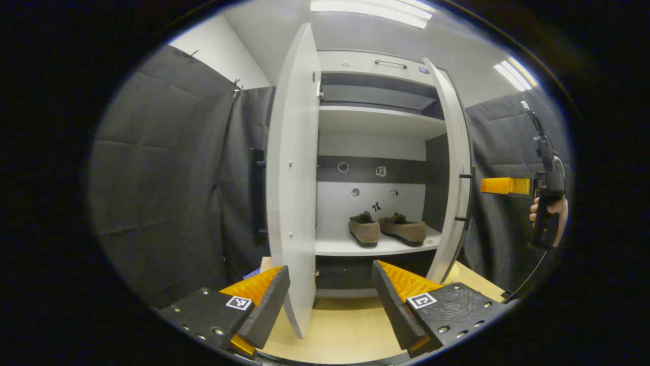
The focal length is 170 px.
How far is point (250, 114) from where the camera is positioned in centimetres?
96.5

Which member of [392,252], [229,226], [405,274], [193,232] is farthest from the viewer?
[229,226]

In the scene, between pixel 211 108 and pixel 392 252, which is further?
pixel 211 108

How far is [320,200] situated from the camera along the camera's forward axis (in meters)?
0.67

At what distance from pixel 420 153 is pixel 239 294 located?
82.2 cm

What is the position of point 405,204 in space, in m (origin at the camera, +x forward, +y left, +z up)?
(0.666, -0.361, -0.102)

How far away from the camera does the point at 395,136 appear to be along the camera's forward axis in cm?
64.7

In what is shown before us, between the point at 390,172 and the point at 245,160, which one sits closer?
the point at 390,172

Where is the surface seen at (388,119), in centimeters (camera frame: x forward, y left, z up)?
(48.5, -21.4, 25.2)

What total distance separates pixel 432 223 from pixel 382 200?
27.6 centimetres

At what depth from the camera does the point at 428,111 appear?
569 mm

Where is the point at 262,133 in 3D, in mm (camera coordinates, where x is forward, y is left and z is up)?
(968, 422, 382)

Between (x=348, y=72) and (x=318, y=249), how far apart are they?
0.65m

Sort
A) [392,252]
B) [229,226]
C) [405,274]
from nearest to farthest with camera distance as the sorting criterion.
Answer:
[405,274], [392,252], [229,226]

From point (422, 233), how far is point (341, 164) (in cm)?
43.3

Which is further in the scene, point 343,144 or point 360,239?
point 343,144

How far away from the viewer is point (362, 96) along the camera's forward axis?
579 mm

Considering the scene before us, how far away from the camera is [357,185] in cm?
66.5

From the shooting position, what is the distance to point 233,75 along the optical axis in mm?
1089

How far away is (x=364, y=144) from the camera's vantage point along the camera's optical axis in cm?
66.3

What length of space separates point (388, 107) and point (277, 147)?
69.4 cm

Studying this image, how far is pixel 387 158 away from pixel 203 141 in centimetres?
102.6

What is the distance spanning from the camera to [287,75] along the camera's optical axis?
0.15m
